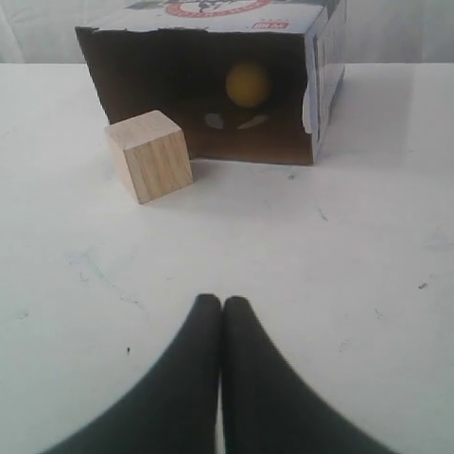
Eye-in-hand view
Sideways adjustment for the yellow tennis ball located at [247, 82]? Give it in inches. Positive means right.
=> 1.1
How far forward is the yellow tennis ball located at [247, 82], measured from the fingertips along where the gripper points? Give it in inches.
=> 13.7
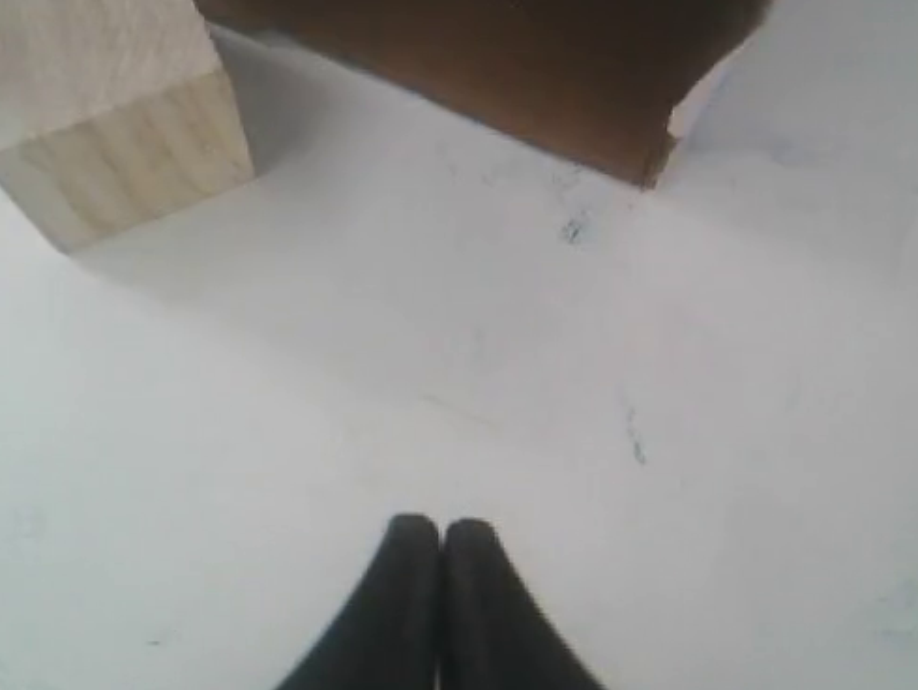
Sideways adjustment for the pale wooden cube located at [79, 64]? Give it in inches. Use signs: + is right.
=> -3.3
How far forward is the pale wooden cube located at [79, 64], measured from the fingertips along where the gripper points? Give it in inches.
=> 5.0
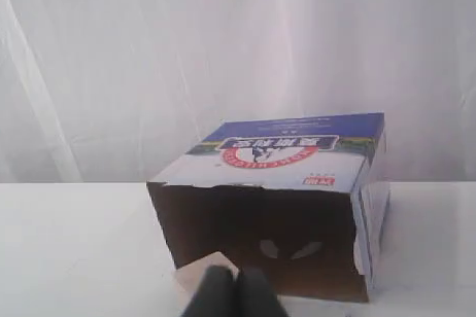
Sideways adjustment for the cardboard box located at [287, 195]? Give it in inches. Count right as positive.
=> 2.3
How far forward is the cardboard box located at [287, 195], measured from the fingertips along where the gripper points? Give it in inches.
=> 14.6
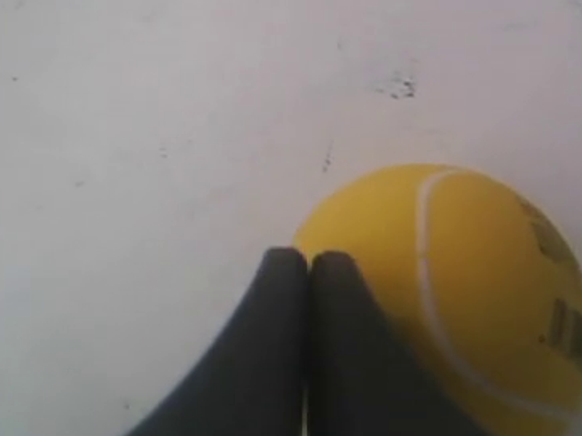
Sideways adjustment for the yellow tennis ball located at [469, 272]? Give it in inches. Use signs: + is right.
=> 1.0
